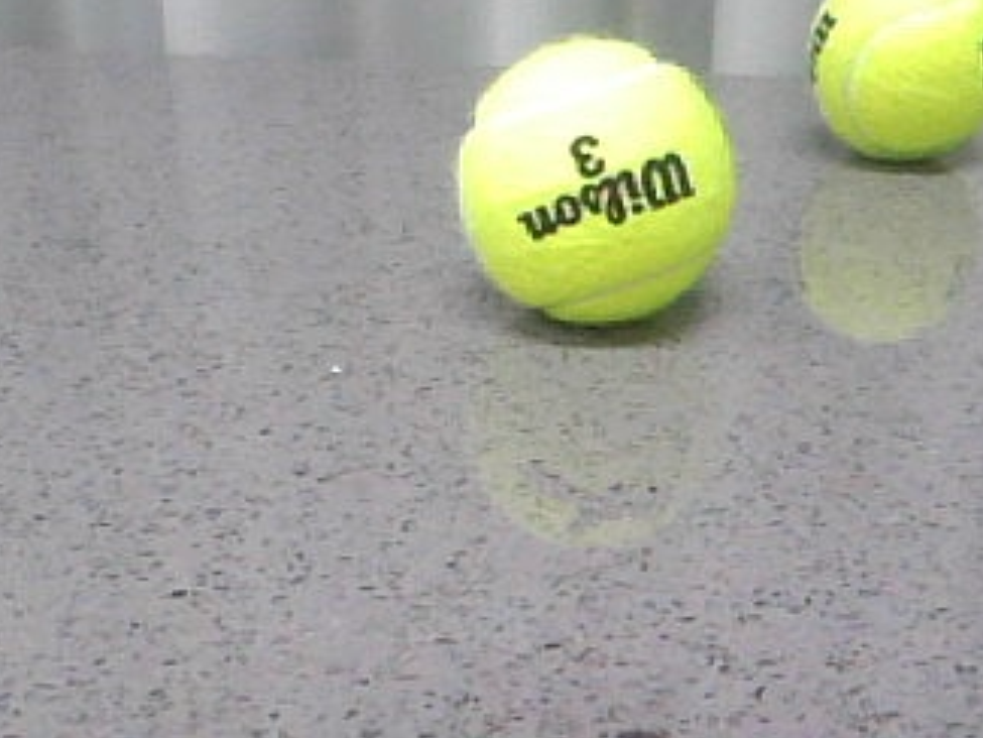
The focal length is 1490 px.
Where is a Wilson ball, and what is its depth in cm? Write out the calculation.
Position in the image: (600, 176)
Opposite edges: (597, 40), (597, 322)
Span in the image = 322 - 40 = 282 px
Physical span: about 6.3 cm
Distance from the camera = focal length * physical span / span in the image = 1490 * 6.3 / 282 = 33.3 cm
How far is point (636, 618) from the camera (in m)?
0.254
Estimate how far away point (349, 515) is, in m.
0.281
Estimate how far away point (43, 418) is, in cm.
31.2
